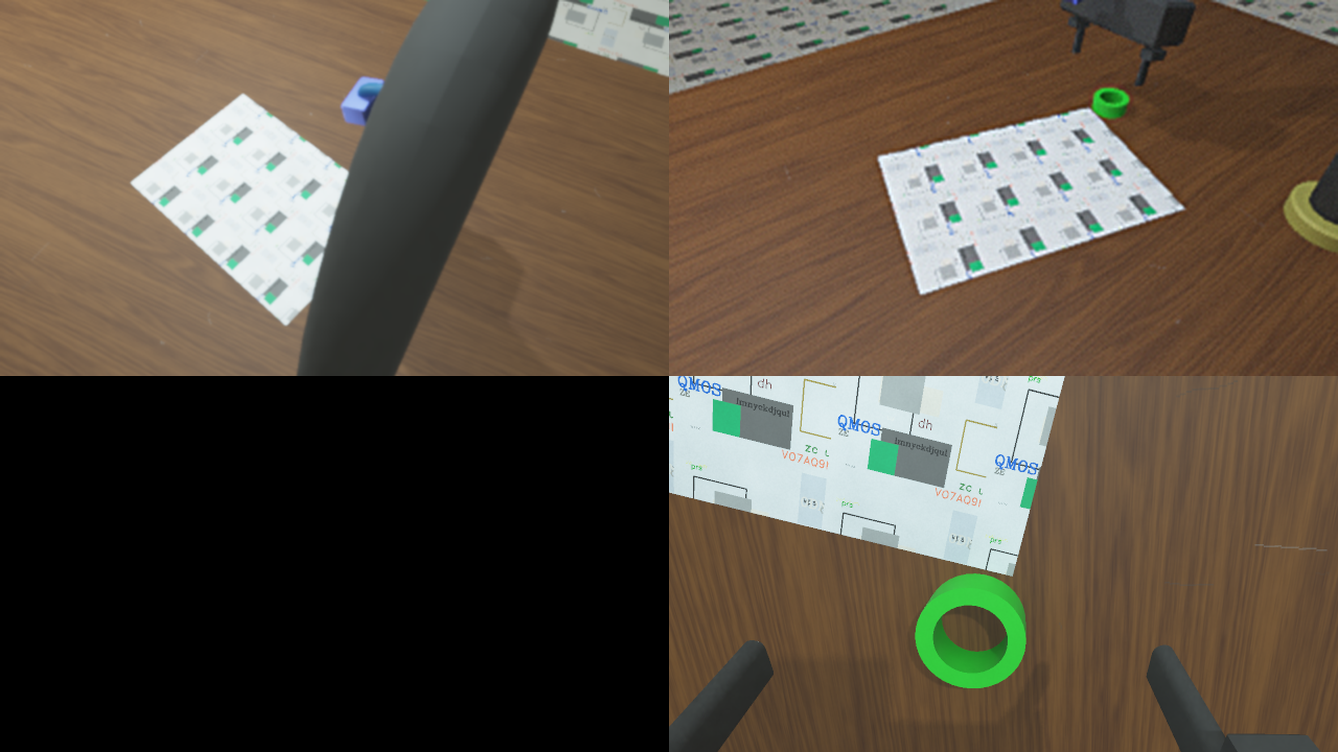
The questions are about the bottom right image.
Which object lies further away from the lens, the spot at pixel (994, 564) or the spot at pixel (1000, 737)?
The spot at pixel (1000, 737)
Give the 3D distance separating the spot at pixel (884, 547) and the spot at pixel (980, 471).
Approximately 56mm
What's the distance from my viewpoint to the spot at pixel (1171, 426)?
Approximately 154mm
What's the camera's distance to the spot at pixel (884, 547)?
Approximately 174mm
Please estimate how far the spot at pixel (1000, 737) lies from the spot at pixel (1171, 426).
Approximately 166mm
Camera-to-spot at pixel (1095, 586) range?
Approximately 174mm
